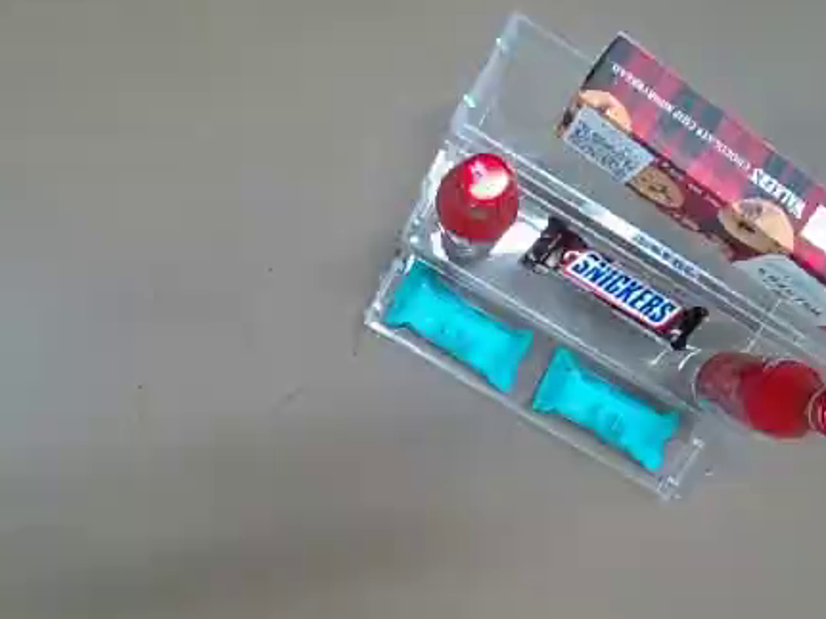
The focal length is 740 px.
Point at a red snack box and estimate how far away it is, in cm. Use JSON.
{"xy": [683, 154], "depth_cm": 40.2}
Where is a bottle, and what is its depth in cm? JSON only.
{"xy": [782, 399], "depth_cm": 44.8}
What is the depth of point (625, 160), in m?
0.438
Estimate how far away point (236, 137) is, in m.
0.622
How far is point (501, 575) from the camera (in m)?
0.678
